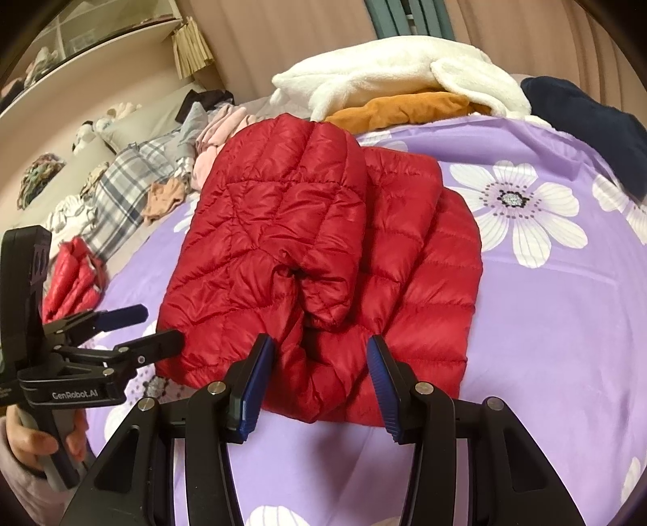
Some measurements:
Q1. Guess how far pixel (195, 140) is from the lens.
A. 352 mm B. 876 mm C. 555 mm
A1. C

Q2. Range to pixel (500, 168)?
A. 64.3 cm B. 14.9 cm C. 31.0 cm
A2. C

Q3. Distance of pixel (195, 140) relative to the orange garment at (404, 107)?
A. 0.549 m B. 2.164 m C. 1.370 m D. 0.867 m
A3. A

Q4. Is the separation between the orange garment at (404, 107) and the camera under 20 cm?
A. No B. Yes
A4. A

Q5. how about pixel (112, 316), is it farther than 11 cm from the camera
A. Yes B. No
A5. A

